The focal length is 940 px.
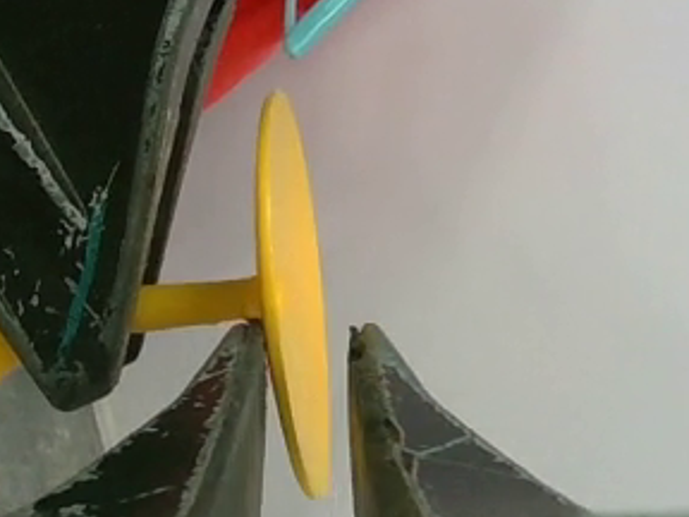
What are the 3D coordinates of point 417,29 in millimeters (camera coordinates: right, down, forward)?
(51, -160, 652)

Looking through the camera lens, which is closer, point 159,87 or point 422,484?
point 422,484

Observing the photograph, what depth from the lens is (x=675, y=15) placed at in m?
0.578

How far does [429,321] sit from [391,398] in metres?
0.526

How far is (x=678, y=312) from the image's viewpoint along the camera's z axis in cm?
56.4

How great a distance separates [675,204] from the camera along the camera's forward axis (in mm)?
569

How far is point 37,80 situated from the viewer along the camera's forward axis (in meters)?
0.145

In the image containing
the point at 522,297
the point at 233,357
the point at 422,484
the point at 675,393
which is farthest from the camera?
the point at 522,297

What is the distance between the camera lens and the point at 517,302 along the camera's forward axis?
0.605 meters

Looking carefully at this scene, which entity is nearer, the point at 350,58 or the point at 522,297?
the point at 522,297

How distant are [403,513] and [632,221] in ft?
1.746

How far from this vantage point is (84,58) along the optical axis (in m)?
0.143

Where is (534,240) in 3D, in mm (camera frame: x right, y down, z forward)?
(121, -12, 603)

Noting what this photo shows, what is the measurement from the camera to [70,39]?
0.467 feet

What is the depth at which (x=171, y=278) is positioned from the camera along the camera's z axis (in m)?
0.726

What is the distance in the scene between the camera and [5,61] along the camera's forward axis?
143 mm

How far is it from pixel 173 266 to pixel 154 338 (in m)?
0.058

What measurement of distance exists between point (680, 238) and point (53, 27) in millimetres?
492

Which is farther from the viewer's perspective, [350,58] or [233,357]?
[350,58]

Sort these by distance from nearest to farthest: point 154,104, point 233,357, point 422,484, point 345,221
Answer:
point 422,484
point 233,357
point 154,104
point 345,221

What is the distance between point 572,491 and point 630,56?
0.273 m

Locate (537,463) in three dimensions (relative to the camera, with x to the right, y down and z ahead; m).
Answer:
(0.121, 0.128, 0.593)

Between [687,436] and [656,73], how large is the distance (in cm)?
22.1
